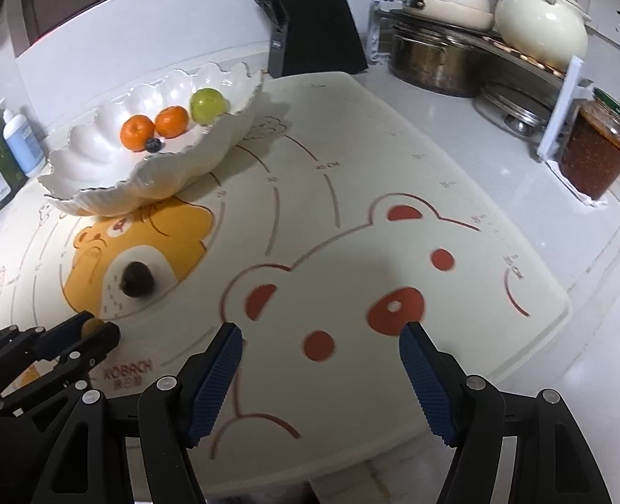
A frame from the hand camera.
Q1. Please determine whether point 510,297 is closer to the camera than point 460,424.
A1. no

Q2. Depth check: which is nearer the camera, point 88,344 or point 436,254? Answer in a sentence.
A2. Out of point 88,344 and point 436,254, closest to the camera is point 88,344.

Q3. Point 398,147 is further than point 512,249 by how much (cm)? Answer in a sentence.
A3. Compared with point 512,249, point 398,147 is farther from the lens by 8.8 cm.

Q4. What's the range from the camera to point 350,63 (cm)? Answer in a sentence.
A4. In camera coordinates, point 350,63 has a depth of 41.9 cm.

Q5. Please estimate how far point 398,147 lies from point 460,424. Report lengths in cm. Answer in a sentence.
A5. The real-world distance between point 398,147 and point 460,424 is approximately 28.7 cm.

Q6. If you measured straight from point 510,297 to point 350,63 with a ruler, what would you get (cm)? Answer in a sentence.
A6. The straight-line distance between point 510,297 and point 350,63 is 45.3 cm.

